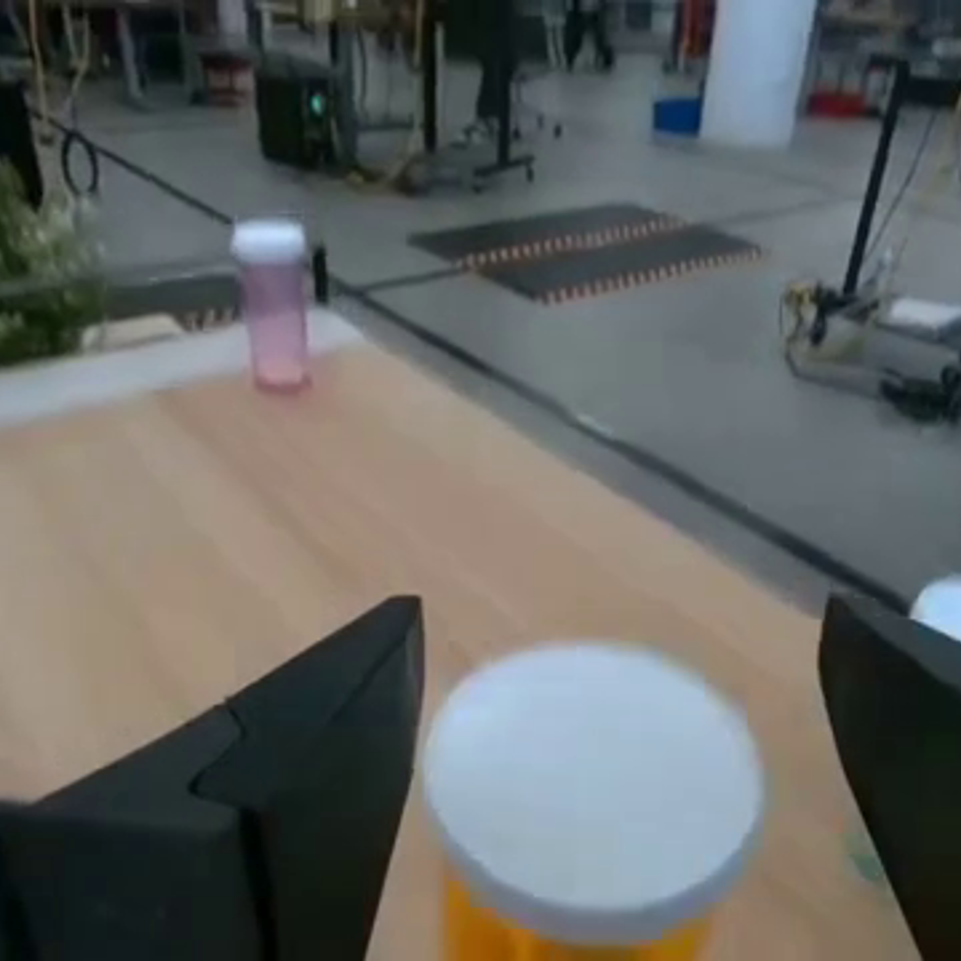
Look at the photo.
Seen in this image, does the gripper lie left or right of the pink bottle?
right
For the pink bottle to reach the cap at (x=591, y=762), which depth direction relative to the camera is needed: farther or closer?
closer
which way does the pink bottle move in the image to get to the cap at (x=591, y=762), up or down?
down
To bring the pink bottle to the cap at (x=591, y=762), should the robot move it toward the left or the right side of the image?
right
